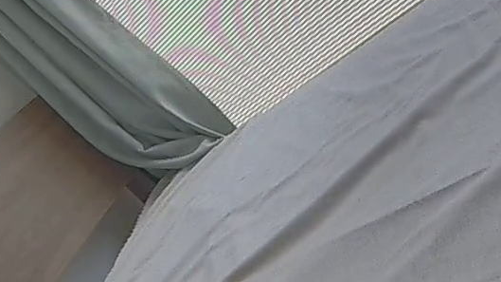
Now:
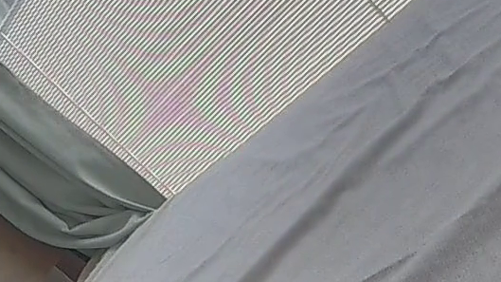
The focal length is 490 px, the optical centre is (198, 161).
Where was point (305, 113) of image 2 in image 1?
[380, 52]
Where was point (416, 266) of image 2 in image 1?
[488, 177]
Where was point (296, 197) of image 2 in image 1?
[376, 124]
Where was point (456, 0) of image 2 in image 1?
out of view
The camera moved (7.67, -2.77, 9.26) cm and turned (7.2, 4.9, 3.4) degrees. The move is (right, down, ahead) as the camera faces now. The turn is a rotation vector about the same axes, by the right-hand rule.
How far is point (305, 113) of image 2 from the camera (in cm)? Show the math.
Match in image 1: (380, 52)
Lens distortion: too large to triangulate
Depth by eye ≈ 92.6 cm
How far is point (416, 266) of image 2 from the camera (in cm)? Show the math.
Match in image 1: (488, 177)
Lens distortion: too large to triangulate
Depth by eye ≈ 37.4 cm
